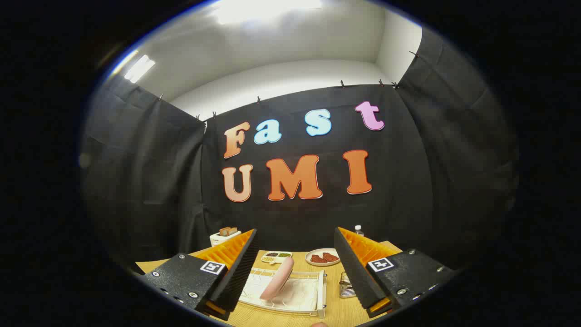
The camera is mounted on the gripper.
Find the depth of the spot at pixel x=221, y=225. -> 37.5in
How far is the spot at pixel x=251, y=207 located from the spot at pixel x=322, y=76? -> 65.2in
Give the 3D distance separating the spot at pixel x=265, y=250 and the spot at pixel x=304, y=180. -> 23.4in
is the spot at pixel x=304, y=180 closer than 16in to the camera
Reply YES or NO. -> NO
